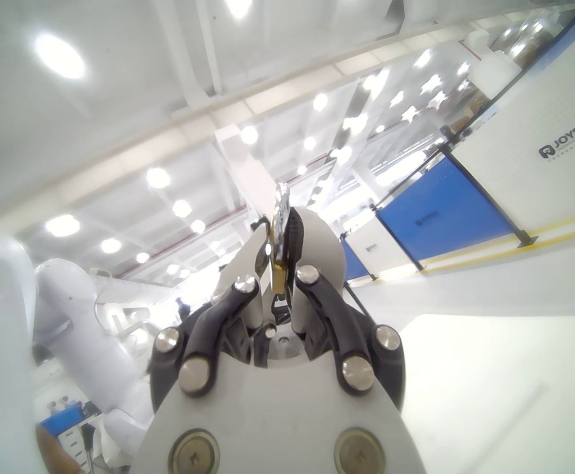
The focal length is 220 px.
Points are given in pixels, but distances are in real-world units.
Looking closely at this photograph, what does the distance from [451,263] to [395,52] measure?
12.650 feet

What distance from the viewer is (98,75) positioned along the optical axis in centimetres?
224.0

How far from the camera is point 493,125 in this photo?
1.55m

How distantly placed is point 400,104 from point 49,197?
23.213 feet

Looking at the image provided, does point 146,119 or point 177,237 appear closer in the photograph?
point 146,119

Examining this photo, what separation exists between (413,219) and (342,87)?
10.170 ft

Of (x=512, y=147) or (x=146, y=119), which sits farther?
(x=146, y=119)

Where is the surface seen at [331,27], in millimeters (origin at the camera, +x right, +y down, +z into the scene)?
(730, -3096, 3245)

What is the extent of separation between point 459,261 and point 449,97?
5543 mm

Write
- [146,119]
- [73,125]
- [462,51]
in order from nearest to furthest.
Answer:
[73,125], [146,119], [462,51]

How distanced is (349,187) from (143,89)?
5.68 meters

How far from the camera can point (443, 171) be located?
206.9 centimetres

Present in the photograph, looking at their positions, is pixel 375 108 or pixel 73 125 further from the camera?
pixel 375 108

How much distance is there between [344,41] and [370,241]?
3439 mm

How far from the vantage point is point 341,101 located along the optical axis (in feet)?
14.78

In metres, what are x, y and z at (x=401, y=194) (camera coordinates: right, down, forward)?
(1.431, -0.386, 2.628)

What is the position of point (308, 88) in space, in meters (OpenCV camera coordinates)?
(0.389, -2.206, 3.441)

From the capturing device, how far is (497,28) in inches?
170.07

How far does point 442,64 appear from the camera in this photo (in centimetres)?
485.9

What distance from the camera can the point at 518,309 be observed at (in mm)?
1216

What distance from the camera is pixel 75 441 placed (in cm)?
184.5

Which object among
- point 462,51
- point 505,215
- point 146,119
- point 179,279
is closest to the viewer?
point 505,215

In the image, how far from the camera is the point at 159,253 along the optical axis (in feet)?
17.66
